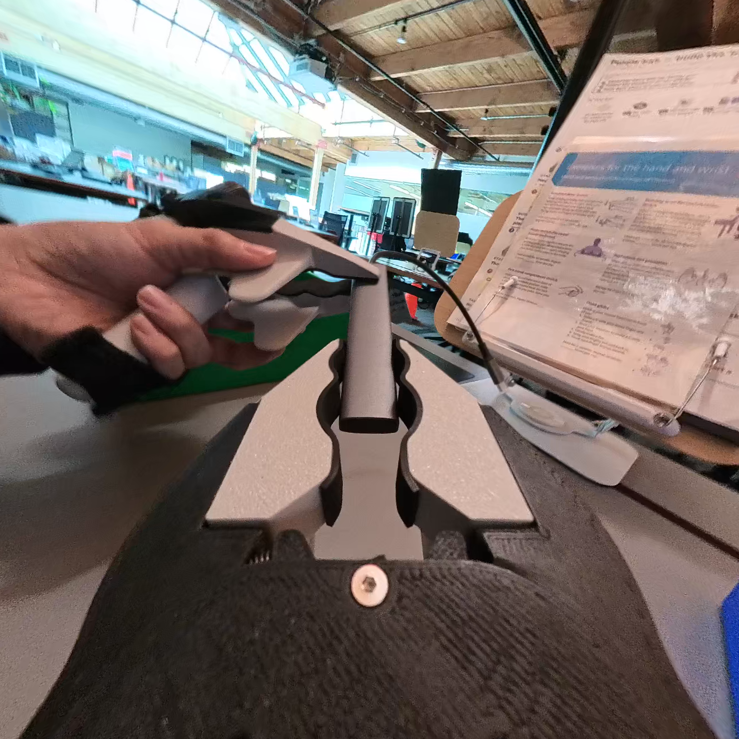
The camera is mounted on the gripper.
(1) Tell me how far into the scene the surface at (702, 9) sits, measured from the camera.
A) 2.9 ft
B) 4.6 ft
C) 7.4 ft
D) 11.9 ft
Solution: C
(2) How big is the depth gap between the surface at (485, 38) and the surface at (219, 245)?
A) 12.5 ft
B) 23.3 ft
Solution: A
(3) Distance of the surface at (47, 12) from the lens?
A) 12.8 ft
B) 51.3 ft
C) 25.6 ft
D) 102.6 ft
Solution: A
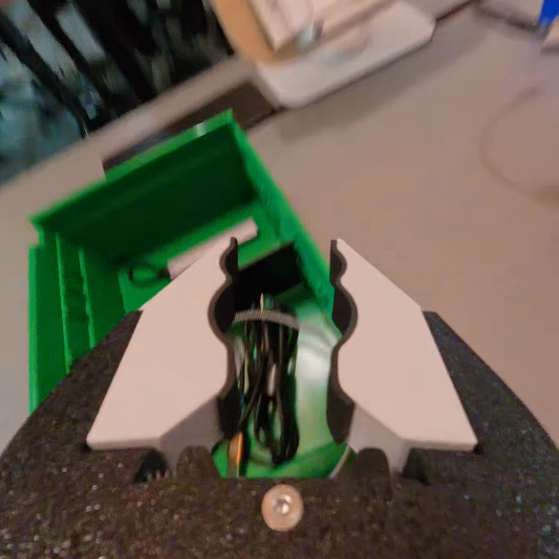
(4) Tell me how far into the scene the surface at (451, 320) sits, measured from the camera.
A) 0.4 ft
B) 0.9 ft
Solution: B
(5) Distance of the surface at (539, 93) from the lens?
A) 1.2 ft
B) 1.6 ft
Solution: A
